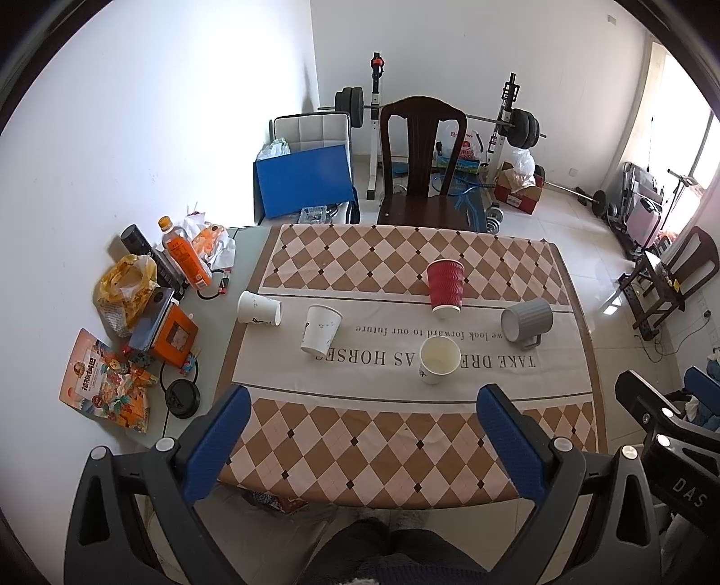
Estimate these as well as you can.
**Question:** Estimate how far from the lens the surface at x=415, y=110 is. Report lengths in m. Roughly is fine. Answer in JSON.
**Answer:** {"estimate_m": 1.04}

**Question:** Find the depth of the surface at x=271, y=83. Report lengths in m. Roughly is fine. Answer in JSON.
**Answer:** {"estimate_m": 1.02}

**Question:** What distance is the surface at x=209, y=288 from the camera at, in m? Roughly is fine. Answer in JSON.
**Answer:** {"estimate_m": 0.67}

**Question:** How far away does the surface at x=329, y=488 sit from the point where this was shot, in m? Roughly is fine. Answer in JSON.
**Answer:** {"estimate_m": 0.42}

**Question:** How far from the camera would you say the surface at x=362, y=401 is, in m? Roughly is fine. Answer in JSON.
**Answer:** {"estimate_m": 0.51}

